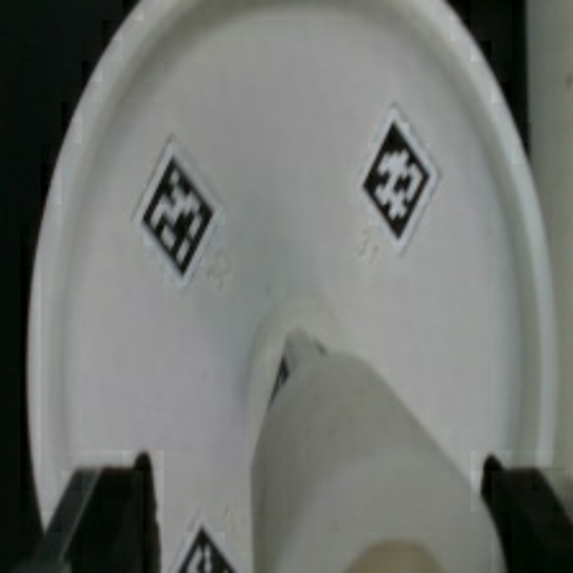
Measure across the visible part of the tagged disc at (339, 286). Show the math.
Physical size ≈ 19.5 cm
Opposite edges: (34, 286), (548, 286)
Size in the image = 548 − 34 = 514 px
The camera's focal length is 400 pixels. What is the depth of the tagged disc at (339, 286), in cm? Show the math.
Depth = focal length × physical size / size in the image = 400 × 19.5 / 514 = 15.2 cm
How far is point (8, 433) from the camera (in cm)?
16.6
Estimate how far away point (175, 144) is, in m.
0.158
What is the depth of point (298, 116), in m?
0.160
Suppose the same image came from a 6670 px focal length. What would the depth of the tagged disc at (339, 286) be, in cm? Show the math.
Depth = focal length × physical size / size in the image = 6670 × 19.5 / 514 = 253.0 cm
